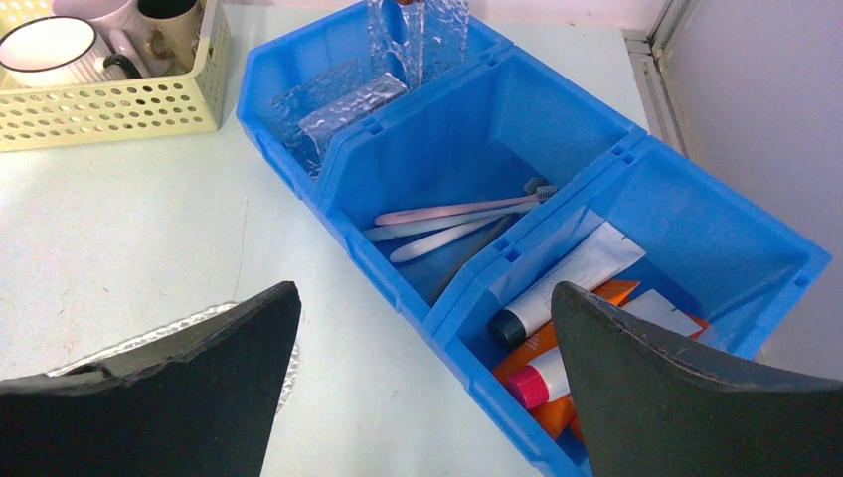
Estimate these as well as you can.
Find the left/right offset of the blue bin at (x=727, y=263) relative to the tips of the gripper. (Unit: cm)

My estimate is 24.8 centimetres right.

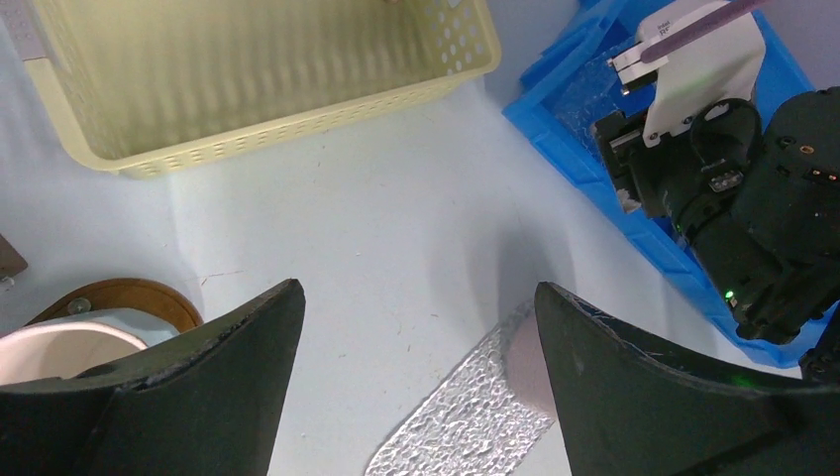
Find the left/right offset of the yellow basket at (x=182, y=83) relative to the tips of the gripper. (Unit: cm)

My estimate is 18.0 centimetres left.

